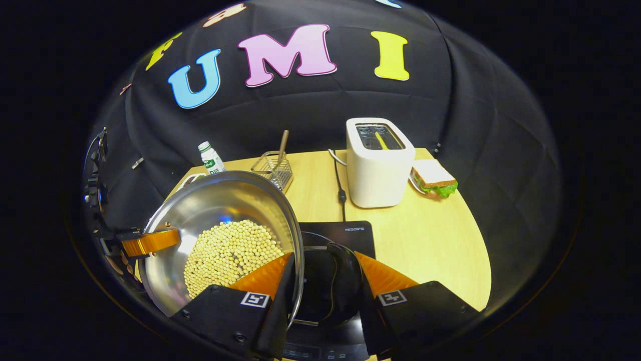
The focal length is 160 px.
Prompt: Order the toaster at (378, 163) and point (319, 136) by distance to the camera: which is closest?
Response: the toaster at (378, 163)

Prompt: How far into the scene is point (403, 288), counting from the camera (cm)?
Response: 6.6 centimetres

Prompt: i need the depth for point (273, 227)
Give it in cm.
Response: 19.0 centimetres

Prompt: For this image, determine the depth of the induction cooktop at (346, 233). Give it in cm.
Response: 27.6 centimetres

